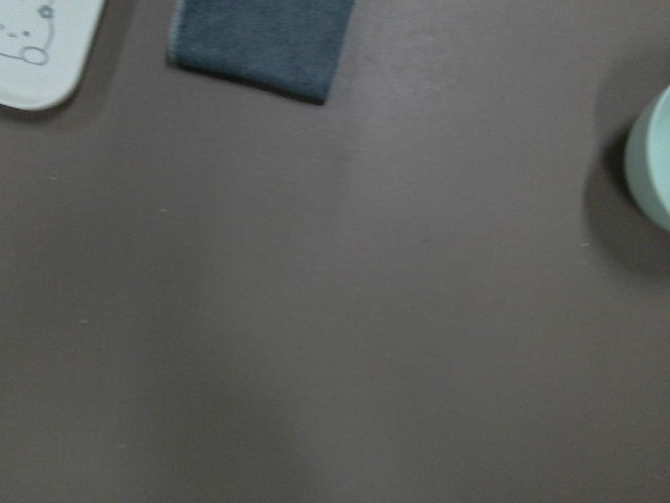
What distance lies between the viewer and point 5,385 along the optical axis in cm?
33.5

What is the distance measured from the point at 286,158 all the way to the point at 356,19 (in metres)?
0.124

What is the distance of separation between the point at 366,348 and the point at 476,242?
0.394 feet

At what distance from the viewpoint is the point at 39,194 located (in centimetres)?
34.3

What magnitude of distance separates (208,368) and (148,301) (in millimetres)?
65

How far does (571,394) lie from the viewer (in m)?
0.386

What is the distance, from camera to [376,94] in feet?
1.239

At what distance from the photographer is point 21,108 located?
337mm

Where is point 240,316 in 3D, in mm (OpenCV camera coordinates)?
(-71, 49, 357)

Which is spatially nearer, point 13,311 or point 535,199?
point 13,311

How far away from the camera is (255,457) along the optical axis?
1.160 ft

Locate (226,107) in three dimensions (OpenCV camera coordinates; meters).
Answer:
(-0.082, -0.107, 0.363)

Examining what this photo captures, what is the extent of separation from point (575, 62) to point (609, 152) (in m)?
0.080

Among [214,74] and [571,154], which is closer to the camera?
[214,74]

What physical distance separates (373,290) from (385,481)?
0.471ft

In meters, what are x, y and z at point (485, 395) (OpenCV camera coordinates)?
(0.116, 0.113, 0.377)

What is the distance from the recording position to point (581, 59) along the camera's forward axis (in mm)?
401

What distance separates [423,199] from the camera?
1.241 feet

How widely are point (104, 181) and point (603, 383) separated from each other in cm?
41.6

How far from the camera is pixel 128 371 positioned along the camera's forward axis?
1.133 feet
